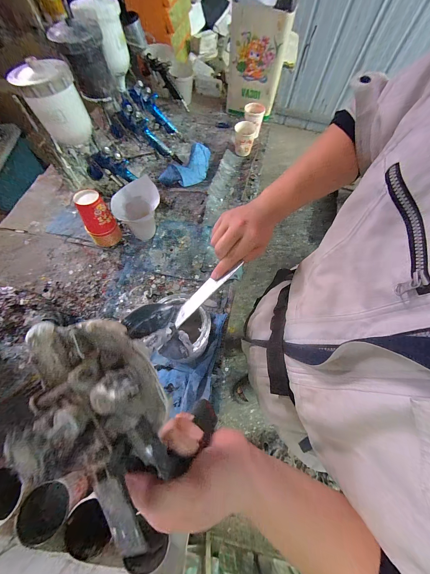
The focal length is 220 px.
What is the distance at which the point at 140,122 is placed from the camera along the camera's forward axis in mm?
600

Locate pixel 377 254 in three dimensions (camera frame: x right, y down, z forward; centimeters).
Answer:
(17.1, -3.4, 22.4)

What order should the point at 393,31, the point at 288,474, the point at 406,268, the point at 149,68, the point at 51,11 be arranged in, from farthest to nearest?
the point at 393,31 → the point at 149,68 → the point at 51,11 → the point at 288,474 → the point at 406,268

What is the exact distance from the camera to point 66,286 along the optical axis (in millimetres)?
536

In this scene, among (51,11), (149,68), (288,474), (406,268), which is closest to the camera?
(406,268)

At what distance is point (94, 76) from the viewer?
478 mm

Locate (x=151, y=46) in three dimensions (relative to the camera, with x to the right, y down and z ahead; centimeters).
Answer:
(-20.0, -76.2, 67.9)

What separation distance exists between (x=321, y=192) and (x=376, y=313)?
0.855 ft

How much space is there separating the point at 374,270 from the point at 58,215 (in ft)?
2.41

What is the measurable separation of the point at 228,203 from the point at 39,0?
0.59 m

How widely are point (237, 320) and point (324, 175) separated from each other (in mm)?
1204

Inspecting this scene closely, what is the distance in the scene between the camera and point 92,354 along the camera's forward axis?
7.13 inches

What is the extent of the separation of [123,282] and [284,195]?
1.378 feet

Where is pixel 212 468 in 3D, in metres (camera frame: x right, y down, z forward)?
(-0.001, 0.167, 0.205)

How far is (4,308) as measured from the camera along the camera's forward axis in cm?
43.0

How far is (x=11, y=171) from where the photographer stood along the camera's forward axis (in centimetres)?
110.0

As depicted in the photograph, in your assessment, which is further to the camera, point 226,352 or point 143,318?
point 226,352

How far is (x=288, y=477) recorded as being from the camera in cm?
23.9

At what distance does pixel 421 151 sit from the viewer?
0.18 metres

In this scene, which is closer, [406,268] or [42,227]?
[406,268]

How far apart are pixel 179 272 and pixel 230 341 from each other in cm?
96.4

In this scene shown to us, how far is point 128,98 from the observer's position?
0.65 meters

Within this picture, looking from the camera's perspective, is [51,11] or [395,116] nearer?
[395,116]
